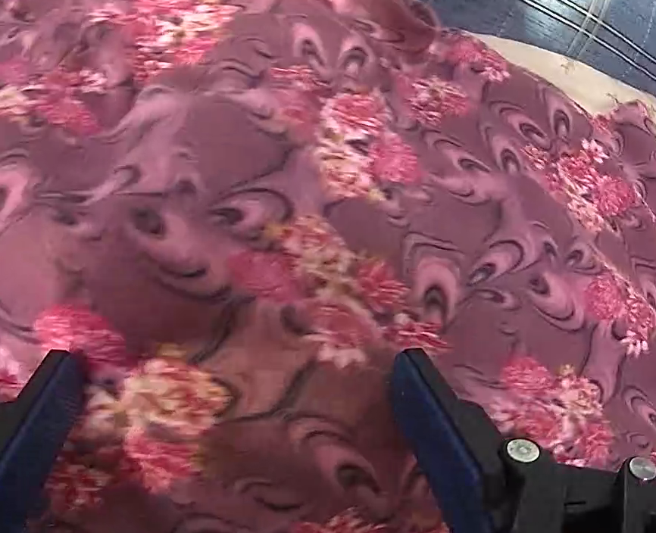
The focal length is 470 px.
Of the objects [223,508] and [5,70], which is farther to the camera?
[5,70]

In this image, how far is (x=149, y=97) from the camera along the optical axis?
0.483ft

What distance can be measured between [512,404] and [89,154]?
0.555ft

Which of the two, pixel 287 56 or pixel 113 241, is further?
pixel 287 56

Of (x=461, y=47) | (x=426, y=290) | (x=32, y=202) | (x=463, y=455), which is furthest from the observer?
(x=461, y=47)

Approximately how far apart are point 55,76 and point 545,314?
0.225 meters

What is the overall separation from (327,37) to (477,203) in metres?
0.100

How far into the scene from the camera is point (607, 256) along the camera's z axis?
0.702 feet

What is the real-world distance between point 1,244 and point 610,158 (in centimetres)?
32.6

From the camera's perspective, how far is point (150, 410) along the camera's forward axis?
11.0 centimetres

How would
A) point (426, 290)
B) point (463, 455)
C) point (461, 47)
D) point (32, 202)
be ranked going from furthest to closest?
1. point (461, 47)
2. point (426, 290)
3. point (32, 202)
4. point (463, 455)

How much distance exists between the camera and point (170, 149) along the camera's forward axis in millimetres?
136

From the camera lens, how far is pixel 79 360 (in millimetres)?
107

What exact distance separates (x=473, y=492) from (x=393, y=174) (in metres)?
0.138

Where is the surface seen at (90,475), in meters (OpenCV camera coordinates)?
(-0.057, 0.055, 0.098)

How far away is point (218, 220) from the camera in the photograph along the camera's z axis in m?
0.136

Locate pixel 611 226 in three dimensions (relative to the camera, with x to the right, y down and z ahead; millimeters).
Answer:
(162, -19, 227)

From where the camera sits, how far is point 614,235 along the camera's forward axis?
0.224 metres

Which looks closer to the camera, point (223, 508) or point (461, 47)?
point (223, 508)

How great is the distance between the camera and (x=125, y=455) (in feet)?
0.341

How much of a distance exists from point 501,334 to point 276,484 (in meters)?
0.102

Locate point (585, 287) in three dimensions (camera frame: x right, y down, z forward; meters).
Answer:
(0.124, 0.012, 0.198)

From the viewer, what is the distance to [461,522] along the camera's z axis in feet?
0.249
